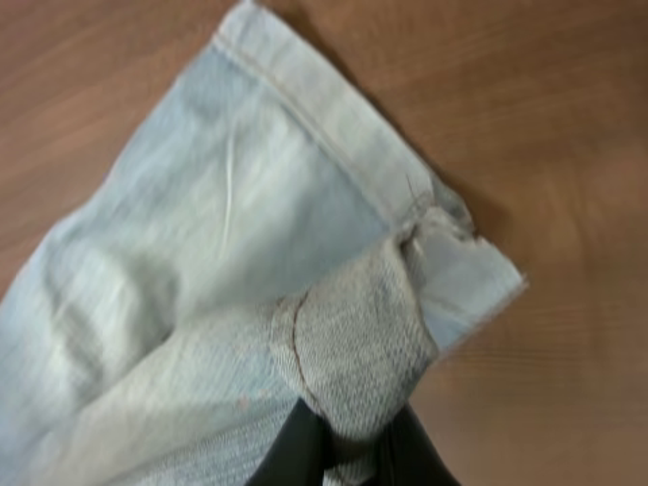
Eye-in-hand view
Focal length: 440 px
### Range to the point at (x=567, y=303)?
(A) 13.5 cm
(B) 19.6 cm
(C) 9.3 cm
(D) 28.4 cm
B

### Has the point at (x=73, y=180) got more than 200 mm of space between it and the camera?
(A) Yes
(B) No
A

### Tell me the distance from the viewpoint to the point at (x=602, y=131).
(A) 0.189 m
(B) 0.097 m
A

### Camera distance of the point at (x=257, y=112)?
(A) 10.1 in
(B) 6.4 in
A

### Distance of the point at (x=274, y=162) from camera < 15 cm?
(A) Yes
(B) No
B

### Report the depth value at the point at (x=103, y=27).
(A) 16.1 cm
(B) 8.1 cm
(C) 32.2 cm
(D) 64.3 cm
C

